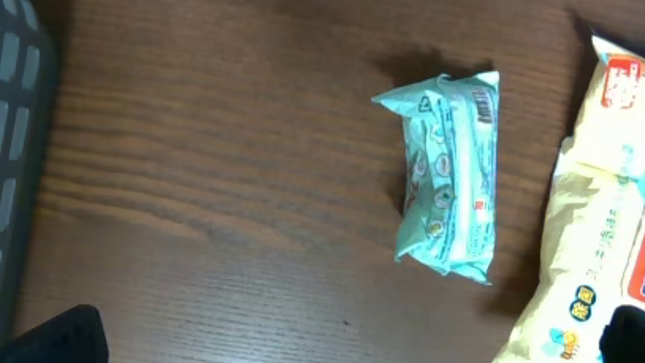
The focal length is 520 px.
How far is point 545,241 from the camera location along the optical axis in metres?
0.30

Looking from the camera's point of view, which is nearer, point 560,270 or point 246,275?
point 560,270

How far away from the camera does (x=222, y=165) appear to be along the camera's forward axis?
318mm

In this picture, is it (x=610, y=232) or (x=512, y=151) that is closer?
(x=610, y=232)

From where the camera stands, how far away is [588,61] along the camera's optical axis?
31.9cm

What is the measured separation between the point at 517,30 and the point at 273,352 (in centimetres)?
25.2

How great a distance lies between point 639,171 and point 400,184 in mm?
136

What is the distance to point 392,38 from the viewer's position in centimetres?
31.9

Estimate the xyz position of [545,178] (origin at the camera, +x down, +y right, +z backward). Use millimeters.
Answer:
(-2, 142, -318)

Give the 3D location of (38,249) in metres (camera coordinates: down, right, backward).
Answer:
(0.040, -0.169, -0.317)

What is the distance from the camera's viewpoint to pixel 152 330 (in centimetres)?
31.7

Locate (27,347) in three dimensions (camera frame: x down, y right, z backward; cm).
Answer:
(2.5, -4.5, -8.2)

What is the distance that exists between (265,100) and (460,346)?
0.634 feet

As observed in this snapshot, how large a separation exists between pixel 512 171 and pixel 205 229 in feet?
0.64

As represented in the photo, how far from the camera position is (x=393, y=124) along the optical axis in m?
0.32

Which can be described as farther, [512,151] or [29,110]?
[512,151]

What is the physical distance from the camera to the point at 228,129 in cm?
31.8

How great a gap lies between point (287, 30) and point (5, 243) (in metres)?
0.20

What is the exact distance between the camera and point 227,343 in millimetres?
317

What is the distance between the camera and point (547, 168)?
319 millimetres

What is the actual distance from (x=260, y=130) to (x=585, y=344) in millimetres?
217
